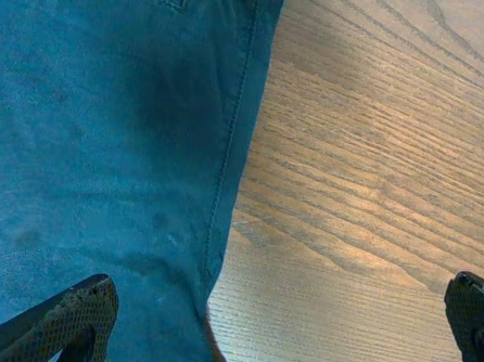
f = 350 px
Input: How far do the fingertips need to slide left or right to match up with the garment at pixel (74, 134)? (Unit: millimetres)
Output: left 110
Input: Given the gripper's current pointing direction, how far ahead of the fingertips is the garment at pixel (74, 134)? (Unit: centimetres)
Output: 10.2
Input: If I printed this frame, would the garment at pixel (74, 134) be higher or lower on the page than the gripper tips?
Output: higher
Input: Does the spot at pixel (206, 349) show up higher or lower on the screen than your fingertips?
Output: lower
